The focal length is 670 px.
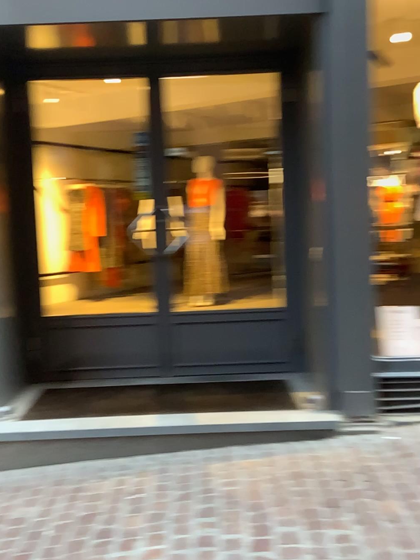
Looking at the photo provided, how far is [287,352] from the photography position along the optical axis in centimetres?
479

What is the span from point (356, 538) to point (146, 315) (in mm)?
2443

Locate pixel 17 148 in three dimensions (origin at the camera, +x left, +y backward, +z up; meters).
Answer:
(1.33, -4.55, 0.91)

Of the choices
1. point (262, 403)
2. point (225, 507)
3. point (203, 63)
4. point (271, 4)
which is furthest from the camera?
point (203, 63)

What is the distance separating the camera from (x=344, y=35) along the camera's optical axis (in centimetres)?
357

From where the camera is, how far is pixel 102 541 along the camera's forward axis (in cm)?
279

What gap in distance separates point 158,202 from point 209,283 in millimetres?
679

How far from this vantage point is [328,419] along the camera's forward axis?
149 inches

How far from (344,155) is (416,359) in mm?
1264

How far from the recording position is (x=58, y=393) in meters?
4.44

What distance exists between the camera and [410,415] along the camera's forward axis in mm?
3790

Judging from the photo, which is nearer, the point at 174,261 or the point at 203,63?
the point at 203,63

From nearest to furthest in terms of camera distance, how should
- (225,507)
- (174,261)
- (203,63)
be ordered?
1. (225,507)
2. (203,63)
3. (174,261)

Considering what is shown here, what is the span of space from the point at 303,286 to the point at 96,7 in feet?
7.56

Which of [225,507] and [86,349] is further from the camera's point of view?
[86,349]

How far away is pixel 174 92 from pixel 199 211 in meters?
0.85

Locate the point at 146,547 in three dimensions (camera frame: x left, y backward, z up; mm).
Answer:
(254, -2700, -1070)

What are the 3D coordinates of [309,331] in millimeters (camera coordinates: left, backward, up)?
(-708, -4752, -360)

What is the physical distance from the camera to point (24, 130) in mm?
4577

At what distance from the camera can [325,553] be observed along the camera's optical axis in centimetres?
252

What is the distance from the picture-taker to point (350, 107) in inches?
142

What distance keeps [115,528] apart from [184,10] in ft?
8.69
